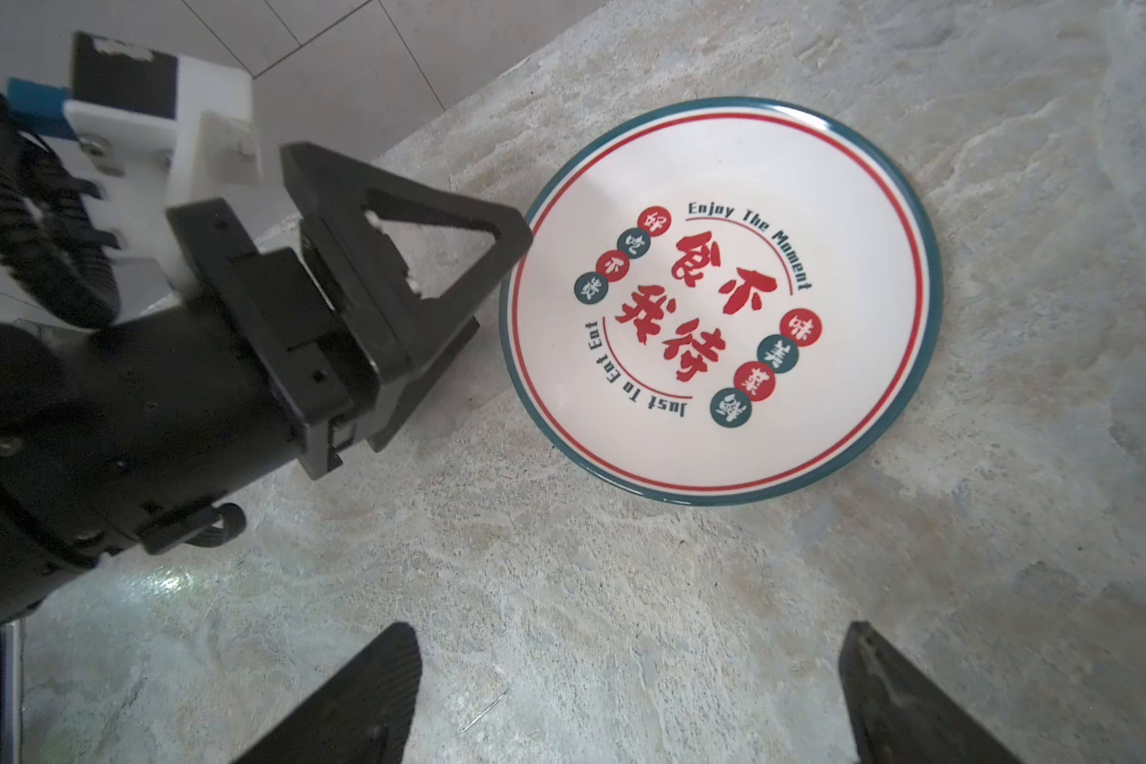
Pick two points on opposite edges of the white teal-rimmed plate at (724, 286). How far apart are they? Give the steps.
Actual size ≈ 19.6 cm
Edges: (654, 498), (792, 105)
Size in pixels = sqrt((792 - 654)^2 + (498 - 105)^2) = 417 px
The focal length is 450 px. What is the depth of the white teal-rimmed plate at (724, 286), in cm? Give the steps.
Depth = focal length * actual size / size in pixels = 450 * 19.6 / 417 = 21.2 cm
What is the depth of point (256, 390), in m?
0.137
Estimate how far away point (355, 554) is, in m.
0.232
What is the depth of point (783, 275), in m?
0.221
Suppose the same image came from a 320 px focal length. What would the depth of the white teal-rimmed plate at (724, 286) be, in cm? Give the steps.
Depth = focal length * actual size / size in pixels = 320 * 19.6 / 417 = 15.0 cm
